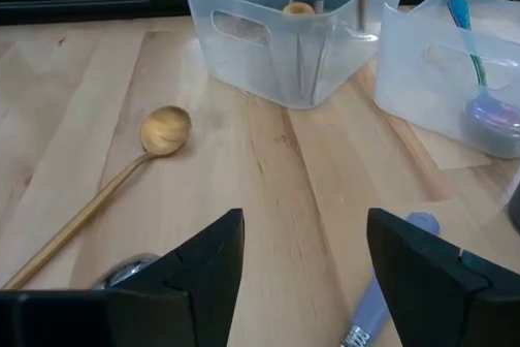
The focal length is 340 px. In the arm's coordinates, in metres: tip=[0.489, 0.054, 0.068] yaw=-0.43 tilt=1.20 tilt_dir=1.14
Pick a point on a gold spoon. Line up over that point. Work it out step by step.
Gold spoon: pixel (165, 126)
Going straight down, the gripper lands at: (300, 320)
Gap right in the picture ≈ -0.091 m
Gap up in the picture ≈ 0.123 m
Picture right, in the arm's axes = (cos(yaw), sin(yaw)) = (cos(-0.43), sin(-0.43)) = (0.909, -0.417)
Picture up, in the arm's axes = (-sin(yaw), cos(yaw)) = (0.417, 0.909)
Move = gap right × picture right + gap up × picture up = -0.091 × (0.909, -0.417) + 0.123 × (0.417, 0.909) = (-0.031, 0.150) m
New position = tip + move = (0.489, 0.054) + (-0.031, 0.150) = (0.458, 0.204) m
Length of the move = √((-0.031)² + 0.150²) = 0.153 m
Lined up before the move (within 0.02 m)? 0.153 ≥ 0.02, so no
